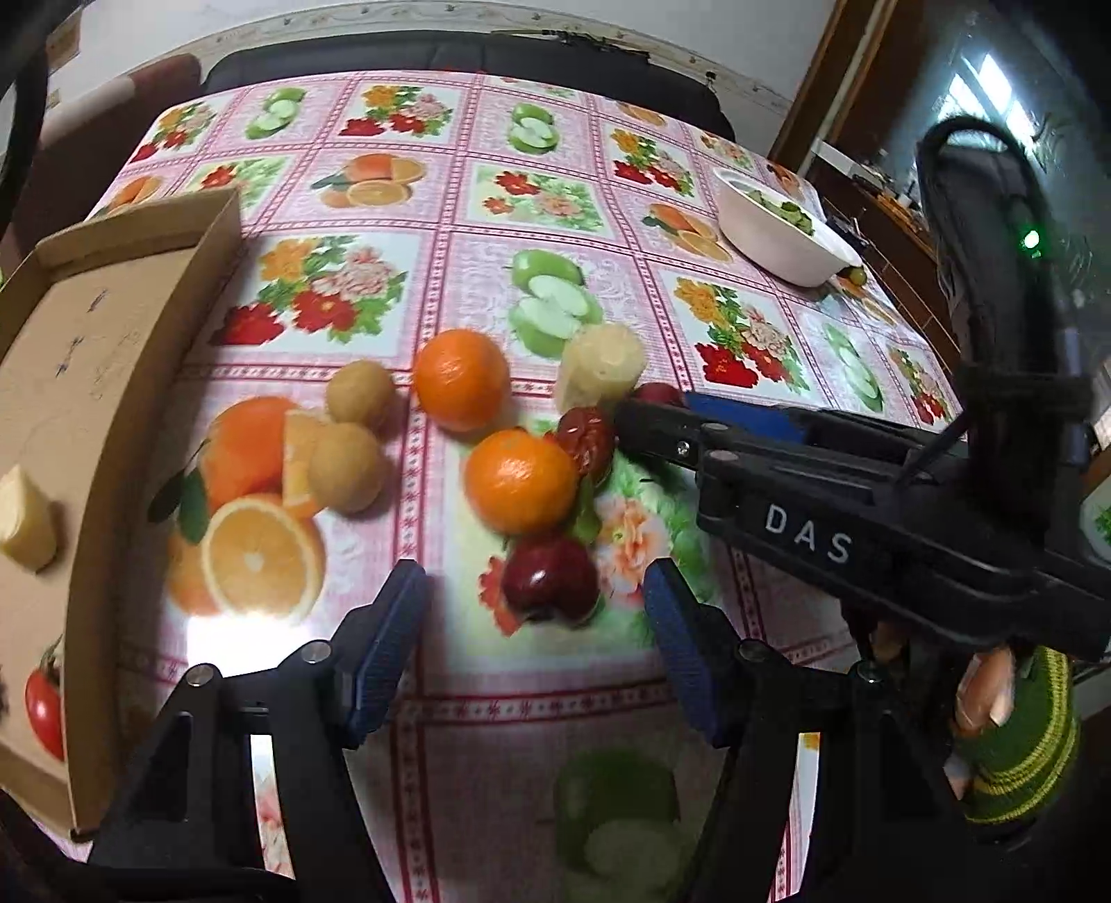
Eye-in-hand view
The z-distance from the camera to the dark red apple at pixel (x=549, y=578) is 114 mm.
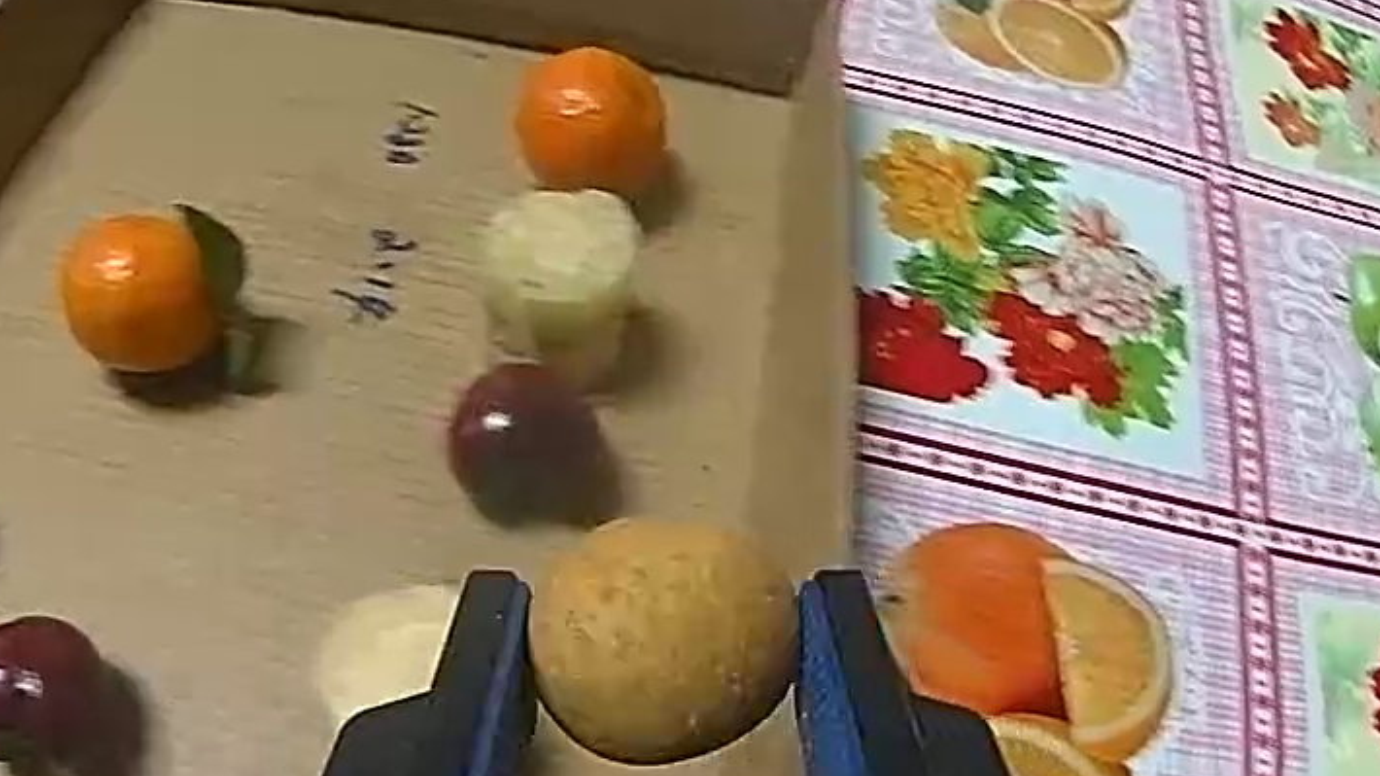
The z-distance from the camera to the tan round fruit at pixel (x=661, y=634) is 109 mm.
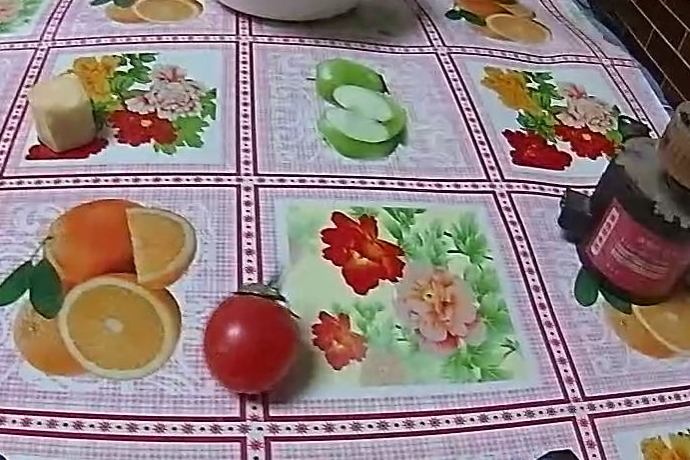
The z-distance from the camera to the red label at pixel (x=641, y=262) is 230 mm.
